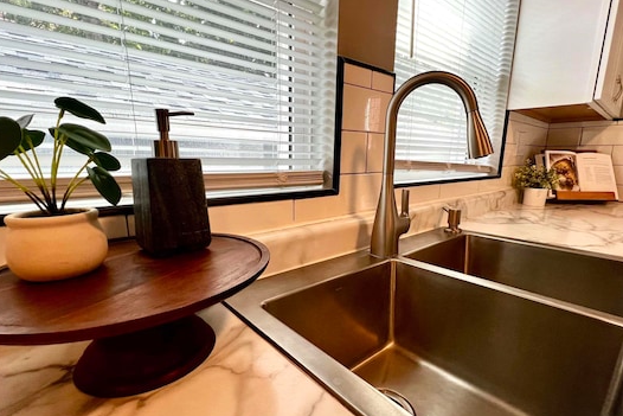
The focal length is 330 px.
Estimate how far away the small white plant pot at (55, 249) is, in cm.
37.5
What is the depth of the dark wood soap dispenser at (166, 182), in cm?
48.0
